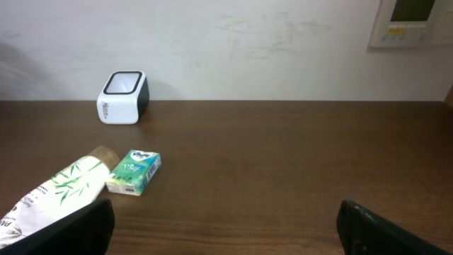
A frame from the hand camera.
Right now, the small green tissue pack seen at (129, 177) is 26.5 centimeters from the gripper tips.
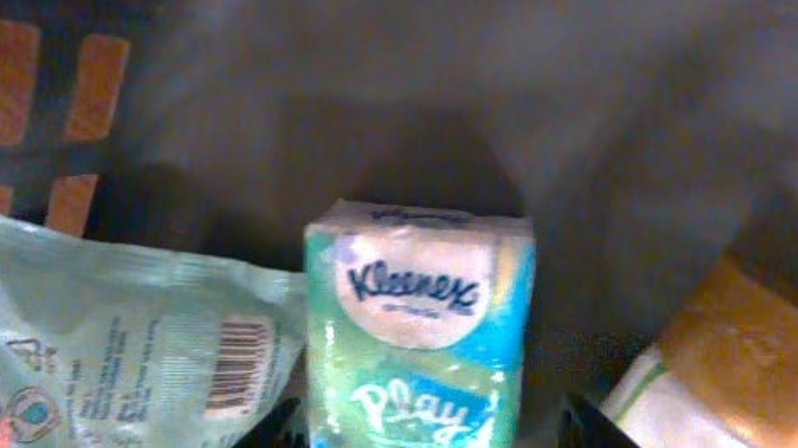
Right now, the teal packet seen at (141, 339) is 8.0 centimeters from the gripper tips.
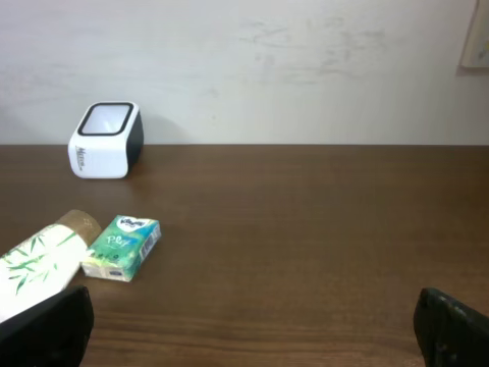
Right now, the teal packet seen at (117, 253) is 26.6 centimeters from the gripper tips.
